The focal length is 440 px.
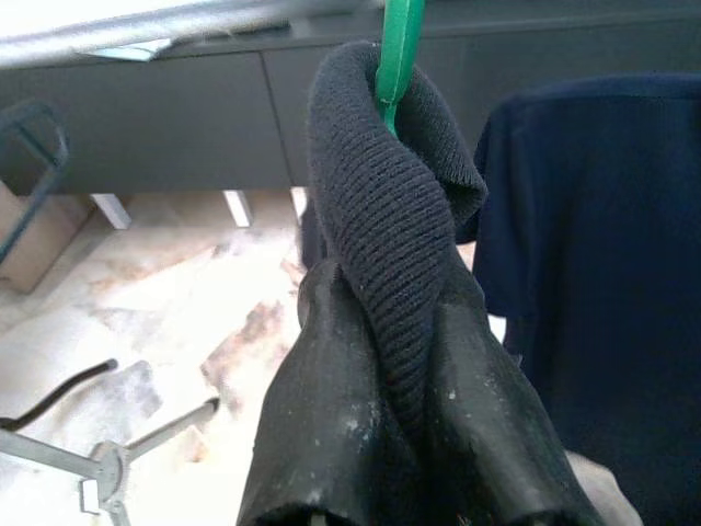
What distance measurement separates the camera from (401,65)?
0.085 metres

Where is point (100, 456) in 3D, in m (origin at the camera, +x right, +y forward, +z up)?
(-0.331, 0.572, -0.254)

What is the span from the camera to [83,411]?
92.1cm

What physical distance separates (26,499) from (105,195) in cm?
73.3

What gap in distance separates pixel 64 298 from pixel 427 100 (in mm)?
1323

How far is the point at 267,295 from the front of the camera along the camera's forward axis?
1.083 meters

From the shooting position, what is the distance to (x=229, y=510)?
2.486 feet

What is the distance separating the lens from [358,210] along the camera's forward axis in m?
0.064

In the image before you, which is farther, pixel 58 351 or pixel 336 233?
pixel 58 351

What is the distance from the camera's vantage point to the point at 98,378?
0.975 meters

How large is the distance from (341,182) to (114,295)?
4.079 feet

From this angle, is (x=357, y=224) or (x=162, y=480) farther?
(x=162, y=480)

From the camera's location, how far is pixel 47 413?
3.047ft

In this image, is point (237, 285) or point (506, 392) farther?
point (237, 285)

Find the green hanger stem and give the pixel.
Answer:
[397, 49]

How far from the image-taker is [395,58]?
3.33 inches

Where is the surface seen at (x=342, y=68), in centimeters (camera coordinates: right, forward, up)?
(-0.2, 8.4, 3.8)

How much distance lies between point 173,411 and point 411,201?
3.167 ft
